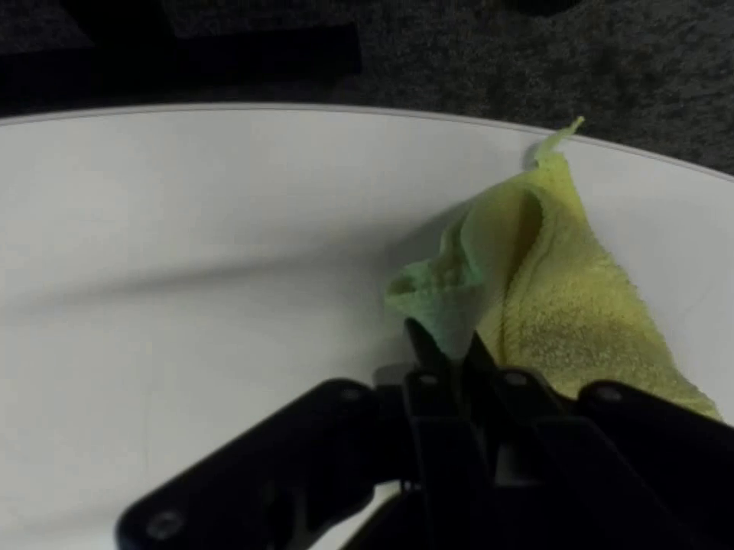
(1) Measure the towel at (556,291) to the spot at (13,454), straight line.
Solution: Best guess: 0.200 meters.
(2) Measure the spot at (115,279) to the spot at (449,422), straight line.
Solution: Best guess: 0.142 meters.
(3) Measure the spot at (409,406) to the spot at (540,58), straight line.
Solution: Best guess: 0.949 meters.
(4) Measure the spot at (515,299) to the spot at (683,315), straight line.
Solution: Best guess: 0.103 meters.
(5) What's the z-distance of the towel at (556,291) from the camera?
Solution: Roughly 0.183 meters from the viewpoint.
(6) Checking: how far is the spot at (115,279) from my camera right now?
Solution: Somewhere near 0.196 meters.
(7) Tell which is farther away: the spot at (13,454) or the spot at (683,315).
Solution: The spot at (683,315) lies farther out.
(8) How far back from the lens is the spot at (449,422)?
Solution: 0.104 meters or so.
